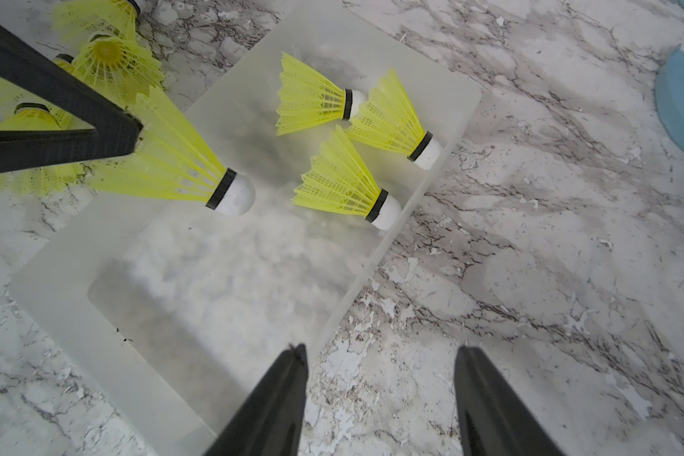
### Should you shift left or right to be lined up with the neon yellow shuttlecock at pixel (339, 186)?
The side of the gripper that the neon yellow shuttlecock at pixel (339, 186) is on is the left.

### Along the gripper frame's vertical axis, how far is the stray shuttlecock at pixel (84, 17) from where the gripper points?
The TCP, moving up or down in the end effector's frame to center on the stray shuttlecock at pixel (84, 17), needs to go 81 mm up.

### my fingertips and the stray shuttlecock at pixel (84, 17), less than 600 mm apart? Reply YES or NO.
YES.

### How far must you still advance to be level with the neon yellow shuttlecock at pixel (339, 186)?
Moving straight along its axis, the tool tip reaches the level of the neon yellow shuttlecock at pixel (339, 186) after 143 mm.

